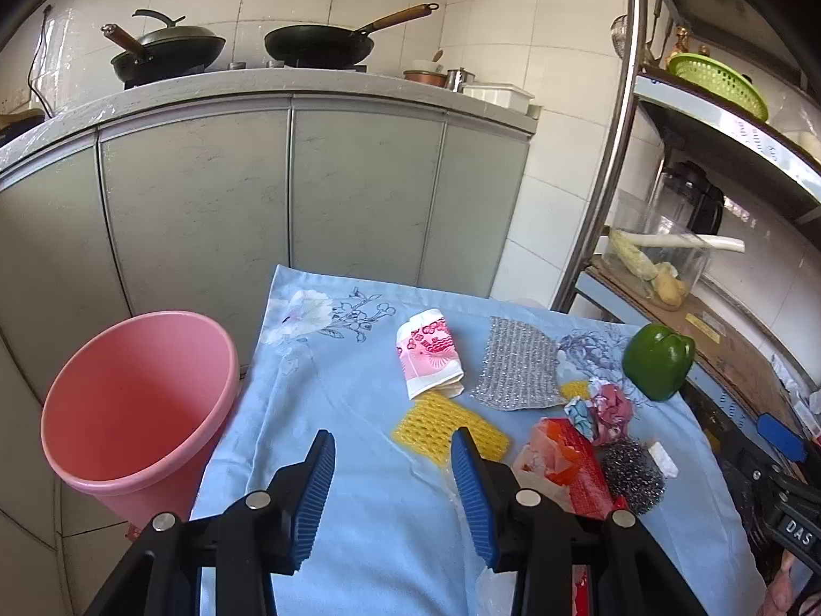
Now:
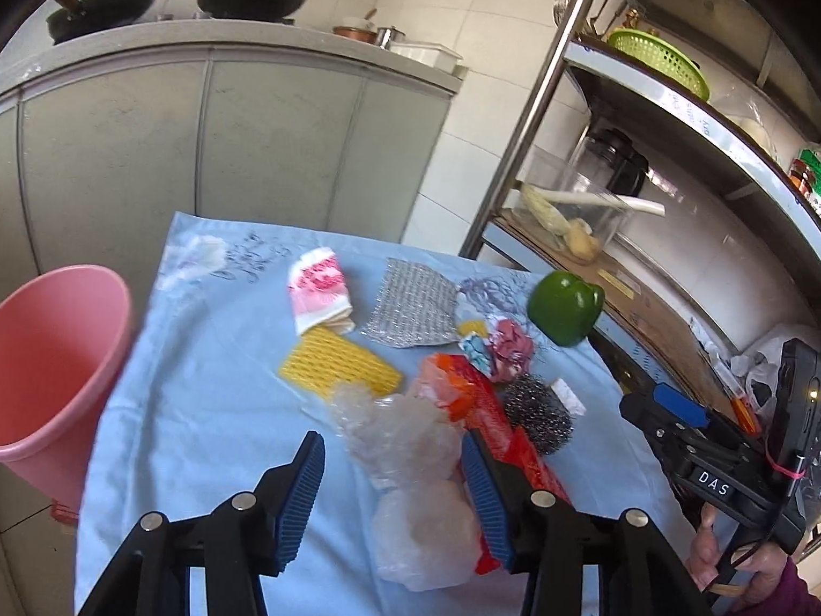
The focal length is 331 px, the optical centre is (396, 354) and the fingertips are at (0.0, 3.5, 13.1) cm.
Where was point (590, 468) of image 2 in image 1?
[676, 526]
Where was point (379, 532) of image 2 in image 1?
[482, 593]
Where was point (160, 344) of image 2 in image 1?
[269, 402]
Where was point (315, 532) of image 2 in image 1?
[420, 590]
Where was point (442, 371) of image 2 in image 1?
[553, 442]
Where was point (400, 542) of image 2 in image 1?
[503, 603]
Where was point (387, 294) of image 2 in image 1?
[493, 356]
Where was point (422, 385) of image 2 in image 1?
[533, 454]
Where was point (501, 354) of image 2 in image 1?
[604, 419]
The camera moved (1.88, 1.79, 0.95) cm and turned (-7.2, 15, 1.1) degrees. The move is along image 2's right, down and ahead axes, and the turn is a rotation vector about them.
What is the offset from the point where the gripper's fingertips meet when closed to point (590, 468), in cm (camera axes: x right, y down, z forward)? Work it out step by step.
In image 1: (676, 526)
Lens distortion: too large to triangulate
Depth ≈ 25.7 cm
Right of the camera ≈ 18.1 cm
Down from the camera ≈ 10.6 cm
From the fingertips = (right, down, depth) - fingertips = (18.1, 10.6, 25.7) - (0.0, 3.5, 13.1) = (18.1, 7.1, 12.6) cm
Between the fingers? no
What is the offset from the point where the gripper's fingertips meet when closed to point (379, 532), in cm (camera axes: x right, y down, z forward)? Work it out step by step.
In image 1: (482, 593)
Lens distortion: too large to triangulate
Depth ≈ 15.1 cm
Right of the camera ≈ -0.9 cm
Down from the camera ≈ 9.1 cm
From the fingertips = (right, down, depth) - fingertips = (-0.9, 9.1, 15.1) - (0.0, 3.5, 13.1) = (-0.9, 5.6, 2.0) cm
Between the fingers? no
